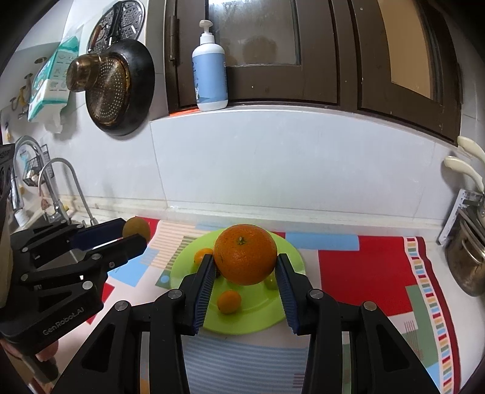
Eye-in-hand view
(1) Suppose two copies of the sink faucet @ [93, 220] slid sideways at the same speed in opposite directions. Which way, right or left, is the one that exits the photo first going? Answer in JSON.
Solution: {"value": "left"}
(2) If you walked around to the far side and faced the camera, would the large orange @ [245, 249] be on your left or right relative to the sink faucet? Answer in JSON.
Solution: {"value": "left"}
